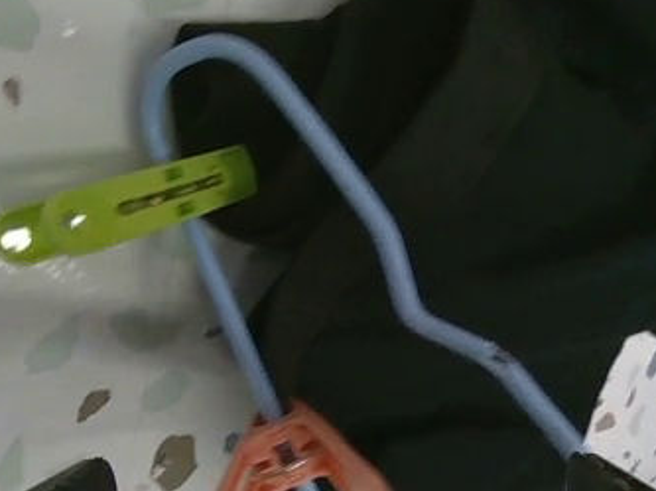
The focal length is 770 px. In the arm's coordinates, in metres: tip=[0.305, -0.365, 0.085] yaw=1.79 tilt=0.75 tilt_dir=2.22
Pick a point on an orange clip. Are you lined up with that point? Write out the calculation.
Orange clip: pixel (284, 452)
Spot straight below the gripper: (162, 321)
Gap right in the image ≈ 0.010 m
Gap up in the image ≈ -0.024 m
Image right, in the arm's axes = (cos(yaw), sin(yaw)) = (cos(1.79), sin(1.79)) = (-0.217, 0.976)
Image up, in the arm's axes = (-sin(yaw), cos(yaw)) = (-0.976, -0.217)
Move = gap right × image right + gap up × image up = 0.010 × (-0.217, 0.976) + (-0.024) × (-0.976, -0.217) = (0.021, 0.015) m
New position = tip + move = (0.305, -0.365) + (0.021, 0.015) = (0.326, -0.350) m
Distance to move = √(0.021² + 0.015²) = 0.026 m
Lined up (within 0.02 m)? 0.026 ≥ 0.02, so no
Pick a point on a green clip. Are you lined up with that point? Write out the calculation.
Green clip: pixel (97, 215)
Spot straight below the gripper: (162, 321)
Gap right in the image ≈ -0.019 m
Gap up in the image ≈ 0.040 m
Image right, in the arm's axes = (cos(yaw), sin(yaw)) = (cos(1.79), sin(1.79)) = (-0.217, 0.976)
Image up, in the arm's axes = (-sin(yaw), cos(yaw)) = (-0.976, -0.217)
Move = gap right × image right + gap up × image up = -0.019 × (-0.217, 0.976) + 0.040 × (-0.976, -0.217) = (-0.035, -0.027) m
New position = tip + move = (0.305, -0.365) + (-0.035, -0.027) = (0.270, -0.392) m
Distance to move = √((-0.035)² + (-0.027)²) = 0.044 m
Lined up (within 0.02 m)? 0.044 ≥ 0.02, so no
